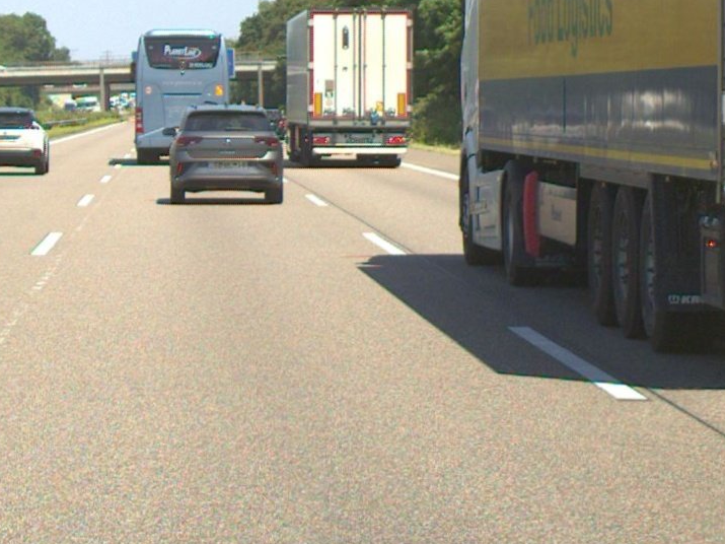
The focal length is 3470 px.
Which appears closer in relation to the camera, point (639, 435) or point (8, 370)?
point (639, 435)

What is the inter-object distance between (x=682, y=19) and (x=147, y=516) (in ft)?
27.6

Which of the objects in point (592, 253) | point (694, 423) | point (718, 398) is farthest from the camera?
point (592, 253)

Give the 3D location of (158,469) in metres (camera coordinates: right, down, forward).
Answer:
(-0.86, 0.82, 14.67)

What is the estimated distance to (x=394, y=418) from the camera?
17.0 metres

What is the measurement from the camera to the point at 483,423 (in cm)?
1678

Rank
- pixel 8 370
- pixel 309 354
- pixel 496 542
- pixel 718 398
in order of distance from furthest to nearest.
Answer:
1. pixel 309 354
2. pixel 8 370
3. pixel 718 398
4. pixel 496 542

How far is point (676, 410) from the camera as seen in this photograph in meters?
17.4

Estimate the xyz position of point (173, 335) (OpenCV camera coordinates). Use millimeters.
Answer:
(-1246, 414, 22914)

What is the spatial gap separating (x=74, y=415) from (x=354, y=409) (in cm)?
146

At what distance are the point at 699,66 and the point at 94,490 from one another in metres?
6.95

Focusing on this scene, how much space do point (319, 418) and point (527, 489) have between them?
306 centimetres

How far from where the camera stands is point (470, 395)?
18.5 m

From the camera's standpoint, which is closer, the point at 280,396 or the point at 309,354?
the point at 280,396

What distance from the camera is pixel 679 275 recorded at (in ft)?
71.6

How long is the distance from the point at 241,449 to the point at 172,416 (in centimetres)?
165

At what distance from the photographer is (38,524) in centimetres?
1279

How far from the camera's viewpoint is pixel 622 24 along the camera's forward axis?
2357cm

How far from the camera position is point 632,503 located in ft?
44.5

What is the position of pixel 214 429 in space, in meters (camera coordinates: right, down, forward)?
(-0.70, 0.74, 16.43)

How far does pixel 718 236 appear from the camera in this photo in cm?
1961

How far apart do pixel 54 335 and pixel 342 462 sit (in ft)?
26.4

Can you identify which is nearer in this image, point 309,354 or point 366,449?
point 366,449
